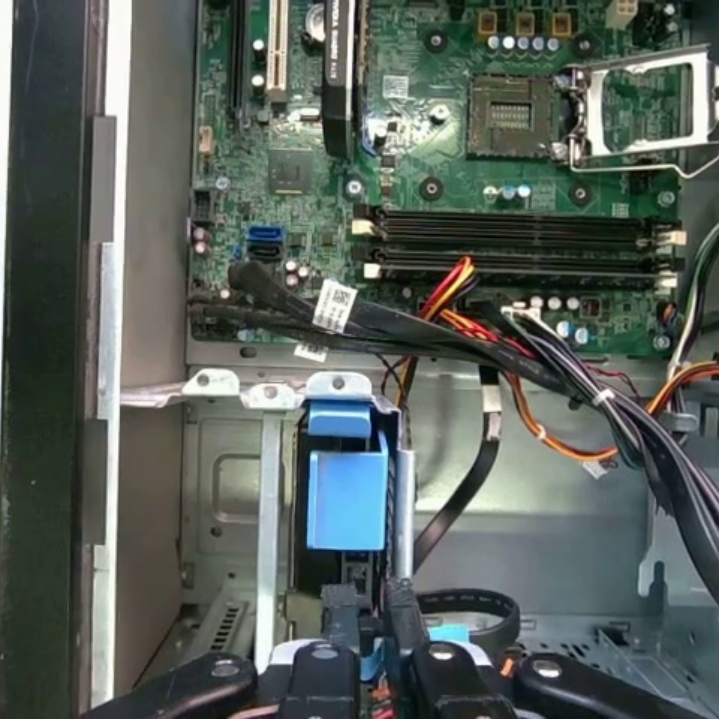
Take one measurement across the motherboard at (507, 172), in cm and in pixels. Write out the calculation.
Physical size ≈ 24.3 cm
Edges: (194, 161), (677, 179)
Apparent size = √((677 - 194)² + (179 - 161)²) = 483 px
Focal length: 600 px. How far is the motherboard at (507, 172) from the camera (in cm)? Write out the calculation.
Distance = focal length · physical size / apparent size = 600 · 24.3 / 483 = 30.2 cm
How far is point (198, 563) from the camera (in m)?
0.312
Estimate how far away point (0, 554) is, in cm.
14.4
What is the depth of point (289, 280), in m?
0.294
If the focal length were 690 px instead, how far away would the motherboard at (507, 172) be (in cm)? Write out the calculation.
Distance = focal length · physical size / apparent size = 690 · 24.3 / 483 = 34.7 cm
